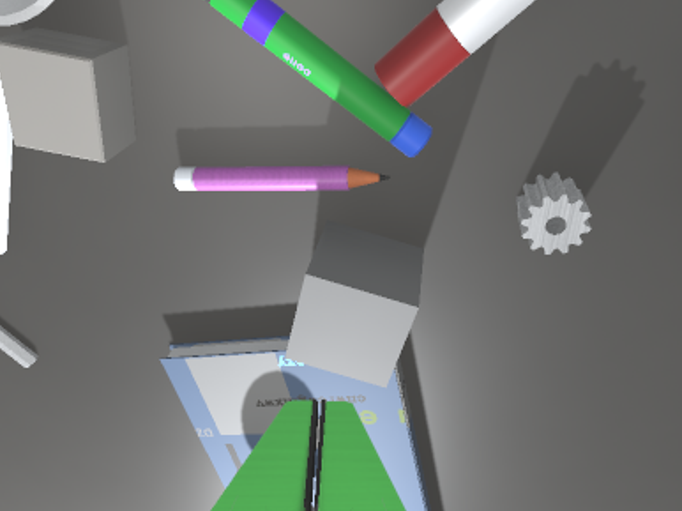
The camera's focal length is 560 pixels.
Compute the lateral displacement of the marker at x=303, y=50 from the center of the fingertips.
10 mm left
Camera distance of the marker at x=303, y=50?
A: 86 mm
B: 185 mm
B
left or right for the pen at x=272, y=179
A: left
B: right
A
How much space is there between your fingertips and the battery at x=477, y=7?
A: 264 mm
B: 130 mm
B
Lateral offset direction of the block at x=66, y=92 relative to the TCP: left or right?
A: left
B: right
A
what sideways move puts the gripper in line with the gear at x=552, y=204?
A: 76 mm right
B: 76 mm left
A
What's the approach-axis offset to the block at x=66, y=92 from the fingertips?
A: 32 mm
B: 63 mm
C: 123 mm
C
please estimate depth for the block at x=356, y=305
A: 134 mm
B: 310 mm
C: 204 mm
C
